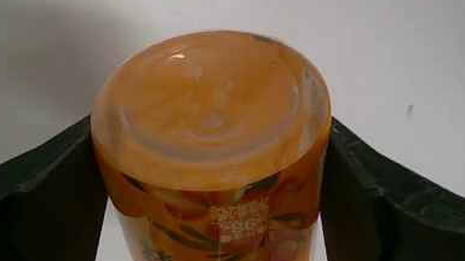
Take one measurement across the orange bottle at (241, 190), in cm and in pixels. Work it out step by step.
Actual size ≈ 5.7 cm
Opposite edges: (102, 173), (318, 200)
Size in pixels = √((318 - 102)² + (200 - 173)²) = 218 px
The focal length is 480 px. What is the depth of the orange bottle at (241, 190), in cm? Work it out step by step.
Distance from the camera = focal length · actual size / size in pixels = 480 · 5.7 / 218 = 12.6 cm
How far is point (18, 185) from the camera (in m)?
0.088
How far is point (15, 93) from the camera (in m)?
0.248
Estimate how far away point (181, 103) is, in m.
0.125
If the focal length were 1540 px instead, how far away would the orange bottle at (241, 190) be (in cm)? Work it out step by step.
Distance from the camera = focal length · actual size / size in pixels = 1540 · 5.7 / 218 = 40.3 cm
